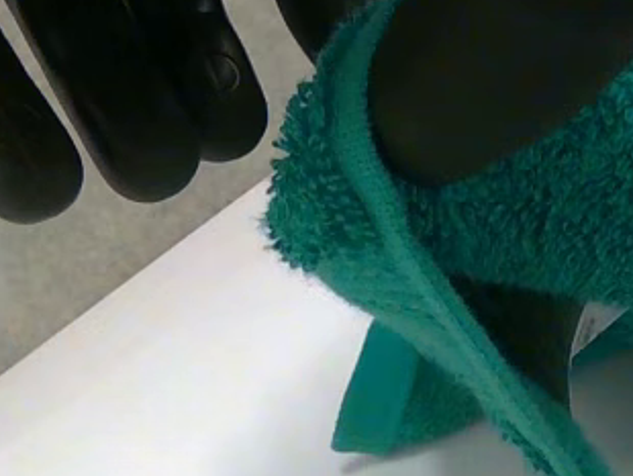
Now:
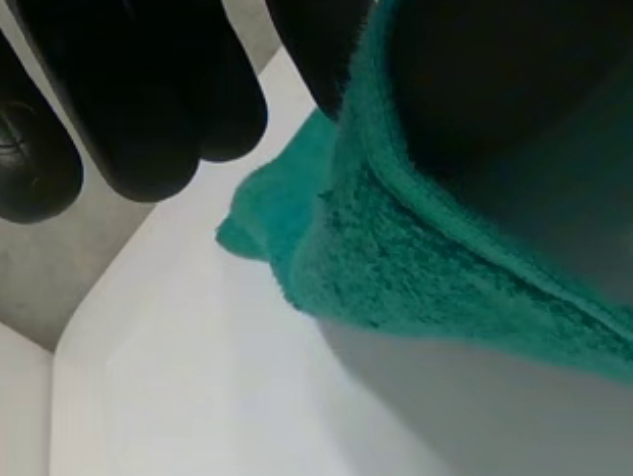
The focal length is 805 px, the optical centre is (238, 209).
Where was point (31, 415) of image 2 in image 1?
out of view
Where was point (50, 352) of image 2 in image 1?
out of view
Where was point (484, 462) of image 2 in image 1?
out of view
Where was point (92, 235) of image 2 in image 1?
out of view
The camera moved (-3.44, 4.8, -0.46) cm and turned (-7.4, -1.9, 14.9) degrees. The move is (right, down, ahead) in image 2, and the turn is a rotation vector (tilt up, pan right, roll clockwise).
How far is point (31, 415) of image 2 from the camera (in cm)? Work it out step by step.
Same point in image 1: out of view, so can't triangulate
Depth by eye ≈ 58.4 cm
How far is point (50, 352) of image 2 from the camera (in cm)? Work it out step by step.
Same point in image 1: out of view, so can't triangulate
Depth by eye ≈ 69.7 cm
